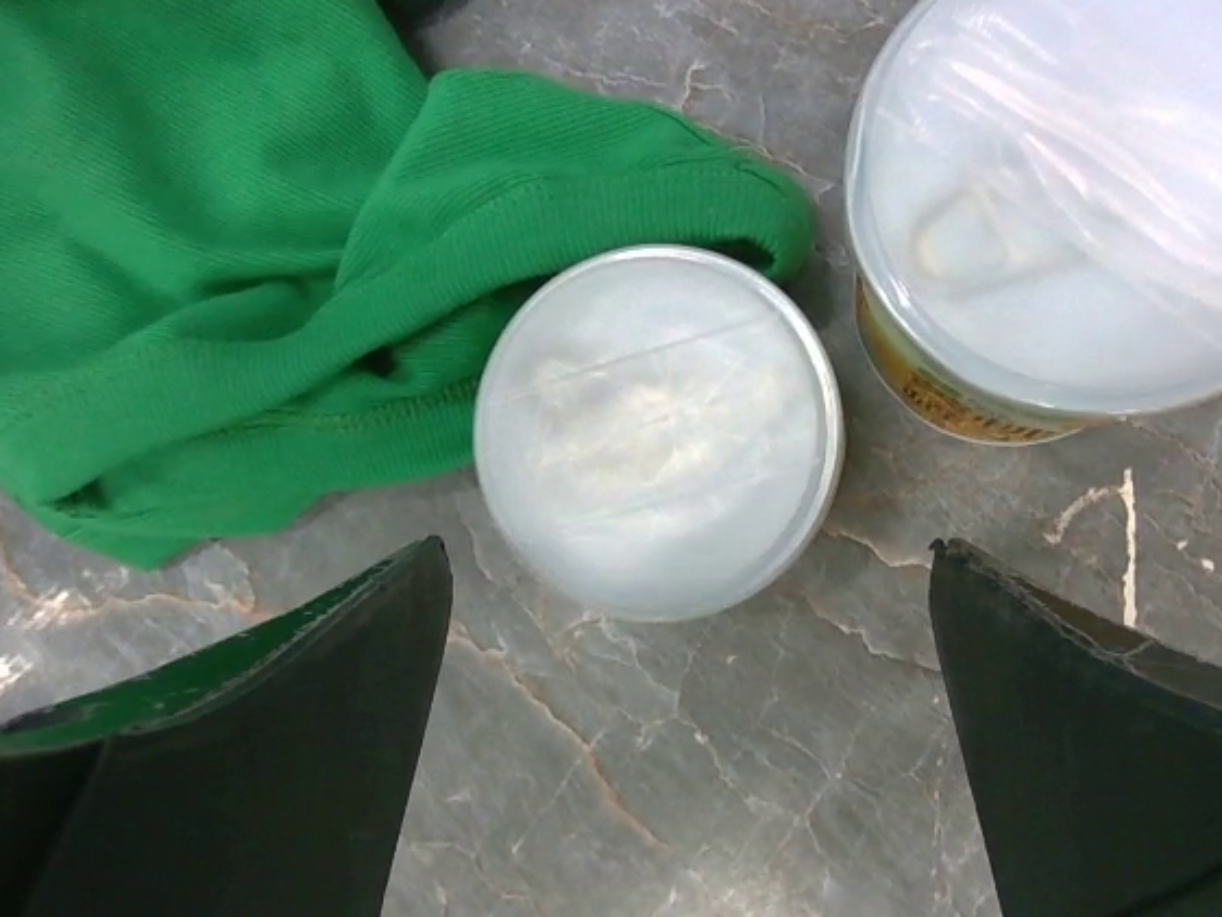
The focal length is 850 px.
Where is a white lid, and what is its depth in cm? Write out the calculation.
Position in the image: (661, 414)
Opposite edges: (658, 247), (658, 619)
Size in the image = 619 - 247 = 372 px
Real size: about 6.7 cm
Depth = focal length * real size / size in the image = 850 * 6.7 / 372 = 15.3 cm
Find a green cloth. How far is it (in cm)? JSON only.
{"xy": [249, 205], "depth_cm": 21.0}
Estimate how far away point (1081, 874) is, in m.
0.09
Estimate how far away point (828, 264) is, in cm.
21.5
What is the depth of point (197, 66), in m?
0.21
